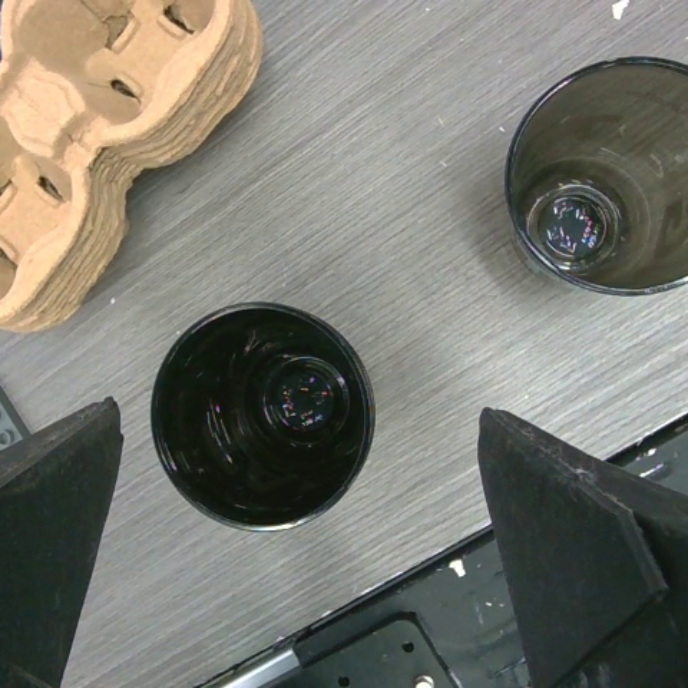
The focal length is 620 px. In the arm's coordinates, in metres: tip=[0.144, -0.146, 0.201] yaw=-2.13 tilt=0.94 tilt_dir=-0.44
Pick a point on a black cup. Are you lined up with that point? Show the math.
Black cup: at (264, 416)
Going straight down, the gripper lands at: (362, 401)
Offset right in the image ≈ -0.049 m
Offset up in the image ≈ -0.007 m
Image right, in the arm's axes = (cos(yaw), sin(yaw)) = (cos(-2.13), sin(-2.13)) = (-0.531, -0.848)
Image up, in the arm's axes = (-sin(yaw), cos(yaw)) = (0.848, -0.531)
Move = offset right * image right + offset up * image up = -0.049 * (-0.531, -0.848) + (-0.007) * (0.848, -0.531) = (0.020, 0.045) m
Target = tip + move = (0.144, -0.146) + (0.020, 0.045) = (0.164, -0.101) m
Distance to move = sqrt(0.020^2 + 0.045^2) = 0.049 m
Lined up (within 0.02 m)? 0.049 >= 0.02, so no
